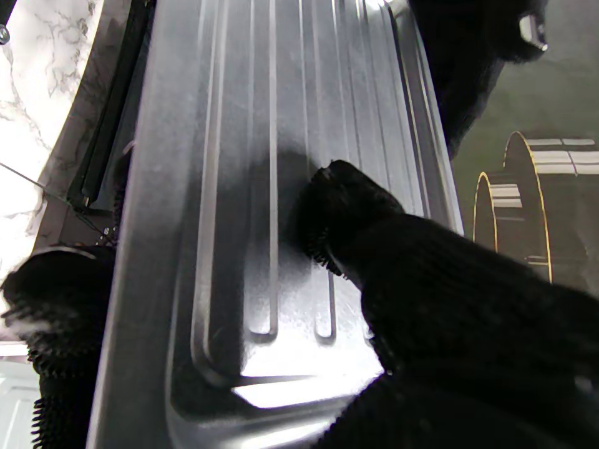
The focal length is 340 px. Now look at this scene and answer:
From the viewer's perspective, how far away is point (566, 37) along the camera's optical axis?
0.938 m

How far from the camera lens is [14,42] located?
235mm

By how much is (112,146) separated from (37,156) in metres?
0.067

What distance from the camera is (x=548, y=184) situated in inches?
29.14

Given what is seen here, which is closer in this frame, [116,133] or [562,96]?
[116,133]

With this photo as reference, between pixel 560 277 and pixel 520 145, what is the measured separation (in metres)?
0.305

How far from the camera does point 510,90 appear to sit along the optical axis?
0.872 meters

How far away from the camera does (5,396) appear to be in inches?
8.51

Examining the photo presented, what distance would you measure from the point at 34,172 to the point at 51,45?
109mm

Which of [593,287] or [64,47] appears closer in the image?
[64,47]

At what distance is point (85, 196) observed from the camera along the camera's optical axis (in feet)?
0.948

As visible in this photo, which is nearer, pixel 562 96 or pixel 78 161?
pixel 78 161

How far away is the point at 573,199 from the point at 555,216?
0.054 m

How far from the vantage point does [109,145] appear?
0.314 metres

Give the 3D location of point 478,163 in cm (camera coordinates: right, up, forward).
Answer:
(39.0, 13.4, 78.6)

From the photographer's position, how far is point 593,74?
34.35 inches

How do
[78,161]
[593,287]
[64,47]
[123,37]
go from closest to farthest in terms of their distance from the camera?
[64,47]
[78,161]
[123,37]
[593,287]

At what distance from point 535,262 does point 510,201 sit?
134 millimetres

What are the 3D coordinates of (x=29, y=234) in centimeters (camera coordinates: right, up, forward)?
(-22.9, -0.9, 26.8)

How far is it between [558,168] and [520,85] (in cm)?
25.0

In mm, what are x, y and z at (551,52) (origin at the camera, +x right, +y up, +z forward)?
(634, 437, 920)

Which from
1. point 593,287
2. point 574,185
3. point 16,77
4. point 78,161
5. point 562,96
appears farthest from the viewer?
point 562,96

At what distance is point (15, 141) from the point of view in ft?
0.804
